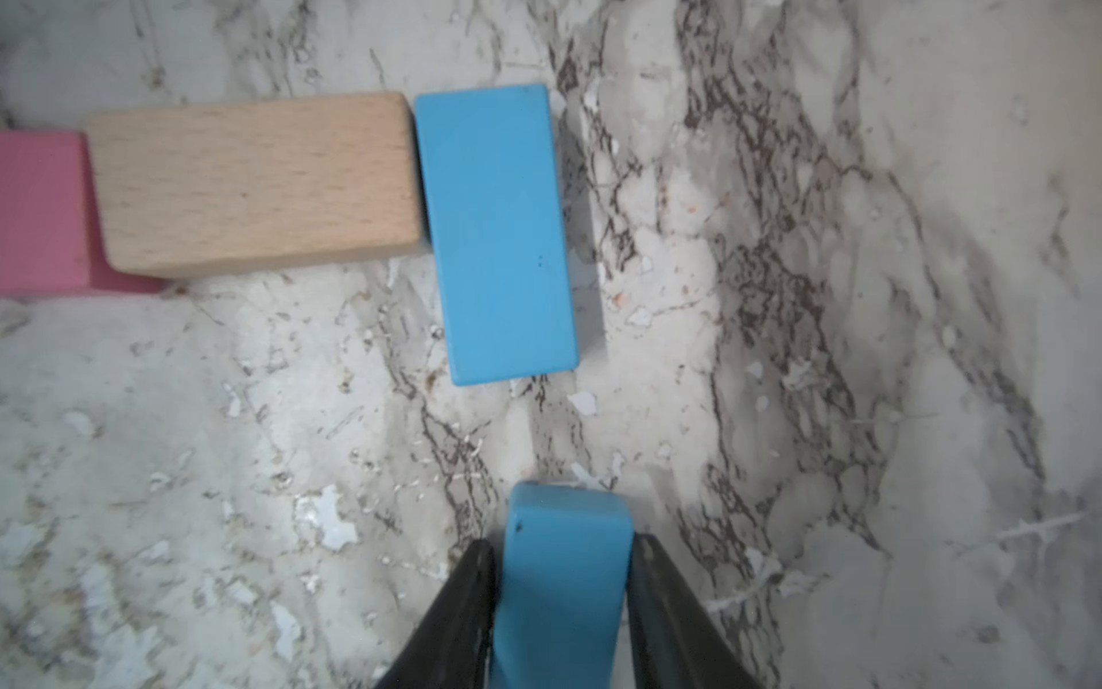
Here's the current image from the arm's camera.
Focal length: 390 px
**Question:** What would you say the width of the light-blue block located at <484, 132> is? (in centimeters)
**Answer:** ~2.8cm

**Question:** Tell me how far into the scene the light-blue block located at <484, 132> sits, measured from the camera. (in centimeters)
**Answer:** ~8.2cm

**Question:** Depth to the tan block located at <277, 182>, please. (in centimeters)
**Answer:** ~7.8cm

